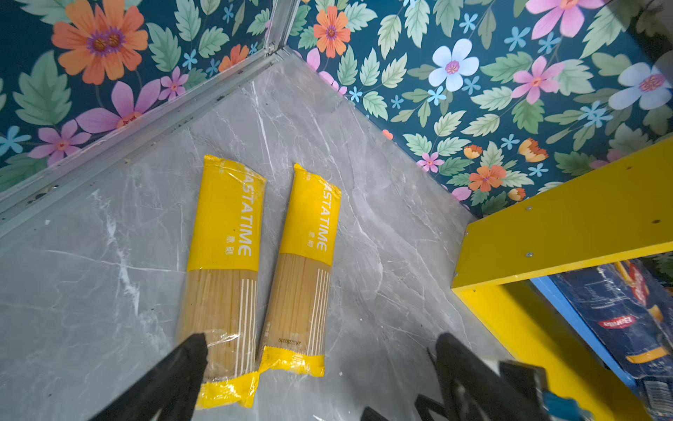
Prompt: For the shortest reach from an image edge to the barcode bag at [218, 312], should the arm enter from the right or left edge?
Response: Left.

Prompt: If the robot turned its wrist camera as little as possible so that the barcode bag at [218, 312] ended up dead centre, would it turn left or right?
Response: Left.

